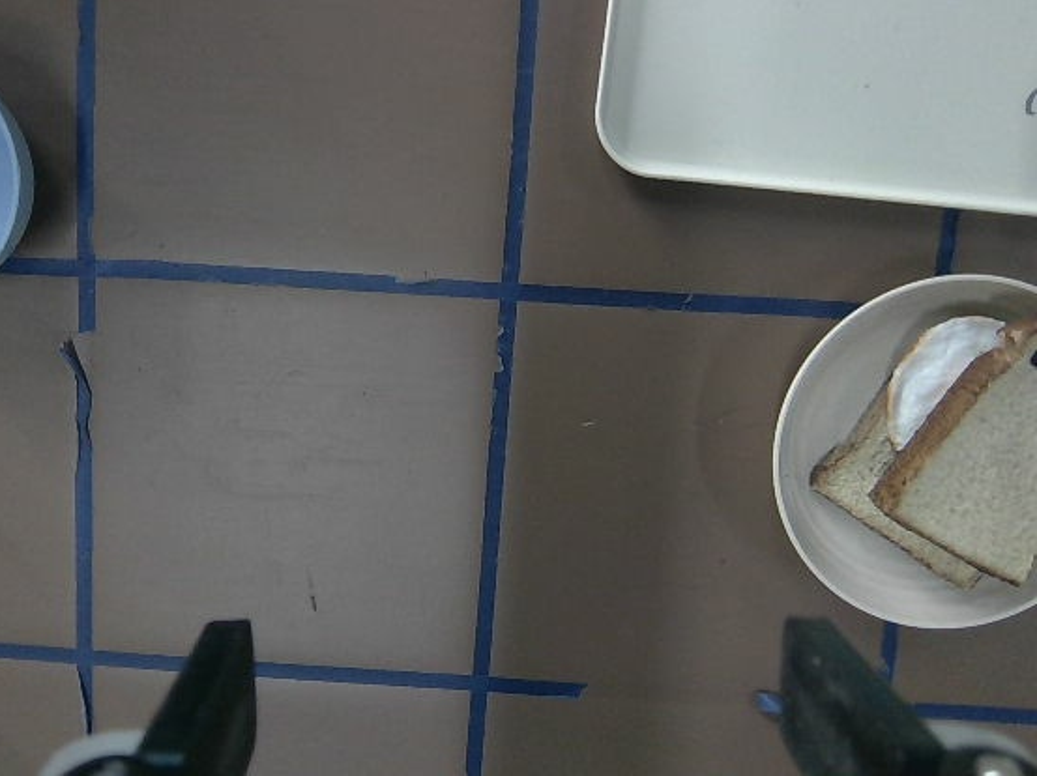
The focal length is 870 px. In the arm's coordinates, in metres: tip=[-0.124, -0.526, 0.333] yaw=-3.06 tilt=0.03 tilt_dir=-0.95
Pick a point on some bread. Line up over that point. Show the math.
Bread: pixel (959, 485)
Going straight down, the gripper lands at: (478, 378)
Error right in the picture ≈ 0.250 m
Error up in the picture ≈ -0.055 m
Picture right, in the arm's axes = (cos(yaw), sin(yaw)) = (cos(-3.06), sin(-3.06)) = (-0.997, -0.082)
Picture up, in the arm's axes = (-sin(yaw), cos(yaw)) = (0.082, -0.997)
Move = error right · picture right + error up · picture up = 0.250 · (-0.997, -0.082) + (-0.055) · (0.082, -0.997) = (-0.254, 0.034) m
New position = tip + move = (-0.124, -0.526) + (-0.254, 0.034) = (-0.378, -0.492) m
Distance to move = √((-0.254)² + 0.034²) = 0.256 m
Already lined up (within 0.02 m)? 0.256 ≥ 0.02, so no
